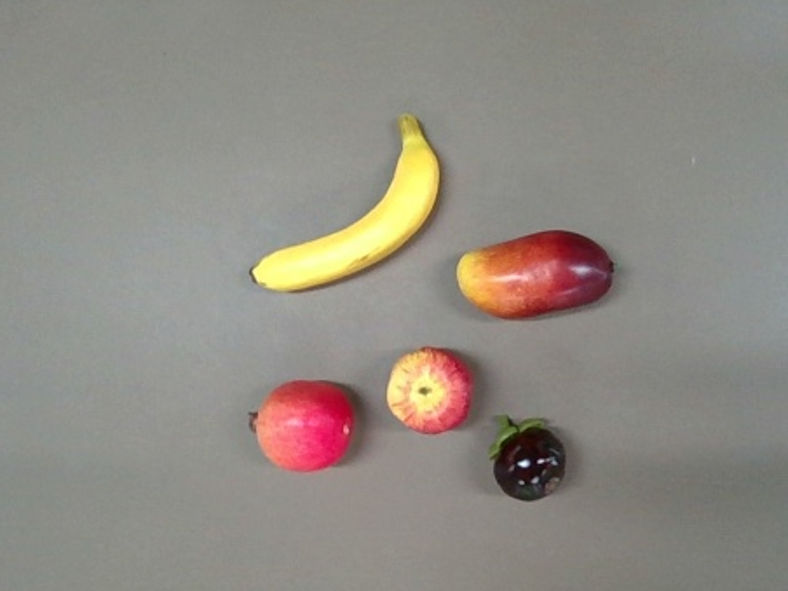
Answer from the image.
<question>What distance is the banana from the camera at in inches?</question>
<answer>22.0 in</answer>
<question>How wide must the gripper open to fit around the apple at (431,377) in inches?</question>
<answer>2.6 in</answer>
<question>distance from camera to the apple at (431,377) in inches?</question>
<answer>20.8 in</answer>
